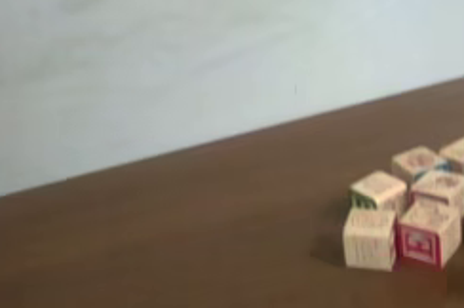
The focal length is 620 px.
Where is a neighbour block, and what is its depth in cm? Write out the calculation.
Location: (371, 223)
Edge pixels: (368, 210), (368, 269)
Apparent size = 269 - 210 = 59 px
Actual size: about 4.0 cm
Distance = focal length * actual size / apparent size = 620 * 4.0 / 59 = 42.0 cm
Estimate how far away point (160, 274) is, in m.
0.469
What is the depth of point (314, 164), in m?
0.558
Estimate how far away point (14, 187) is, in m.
0.645
